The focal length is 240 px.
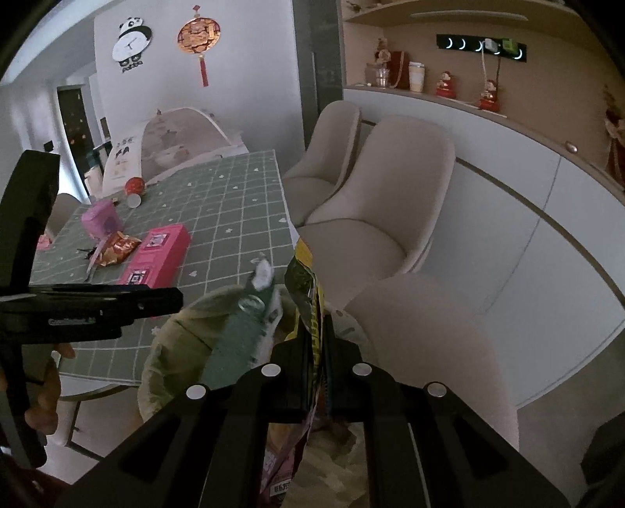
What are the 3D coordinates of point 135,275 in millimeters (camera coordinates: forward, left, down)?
(283, 259, 18)

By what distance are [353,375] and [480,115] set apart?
2.717 feet

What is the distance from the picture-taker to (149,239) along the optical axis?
1.136ft

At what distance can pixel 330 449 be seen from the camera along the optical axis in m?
0.149

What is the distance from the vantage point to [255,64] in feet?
4.890

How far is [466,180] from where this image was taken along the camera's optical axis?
2.181 ft

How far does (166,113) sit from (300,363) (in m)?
1.113

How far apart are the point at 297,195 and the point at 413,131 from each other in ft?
2.240

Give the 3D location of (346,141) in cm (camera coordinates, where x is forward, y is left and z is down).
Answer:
(96.1, -14.5, -53.5)

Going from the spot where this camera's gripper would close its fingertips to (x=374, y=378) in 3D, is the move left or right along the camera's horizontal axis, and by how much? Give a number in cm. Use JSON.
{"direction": "right", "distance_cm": 1.9}

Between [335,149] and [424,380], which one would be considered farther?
[335,149]

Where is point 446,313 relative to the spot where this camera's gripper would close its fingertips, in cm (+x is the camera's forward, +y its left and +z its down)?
(2.3, -9.5, 0.0)

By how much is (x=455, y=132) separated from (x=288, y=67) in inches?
68.49

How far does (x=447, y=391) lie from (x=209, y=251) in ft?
1.241

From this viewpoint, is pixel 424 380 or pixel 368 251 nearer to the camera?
pixel 424 380

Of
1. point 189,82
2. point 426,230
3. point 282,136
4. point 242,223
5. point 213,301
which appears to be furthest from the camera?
point 282,136

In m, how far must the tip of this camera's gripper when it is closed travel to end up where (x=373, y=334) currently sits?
0.100

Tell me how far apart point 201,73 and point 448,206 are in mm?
2053

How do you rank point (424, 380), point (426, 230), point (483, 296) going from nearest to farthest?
point (424, 380), point (426, 230), point (483, 296)

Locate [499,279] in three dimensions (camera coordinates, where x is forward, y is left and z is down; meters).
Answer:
(0.641, -0.633, 0.058)

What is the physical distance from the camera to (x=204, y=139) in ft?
2.582

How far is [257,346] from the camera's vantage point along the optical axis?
15.1 cm

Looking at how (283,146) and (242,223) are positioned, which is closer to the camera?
(242,223)

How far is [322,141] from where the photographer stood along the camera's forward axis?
1142 mm

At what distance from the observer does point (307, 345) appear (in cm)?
9.4

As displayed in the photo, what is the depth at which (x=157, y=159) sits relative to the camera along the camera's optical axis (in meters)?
0.722

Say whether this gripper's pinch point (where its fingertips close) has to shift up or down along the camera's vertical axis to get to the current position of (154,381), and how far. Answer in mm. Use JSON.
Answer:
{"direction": "down", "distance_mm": 65}
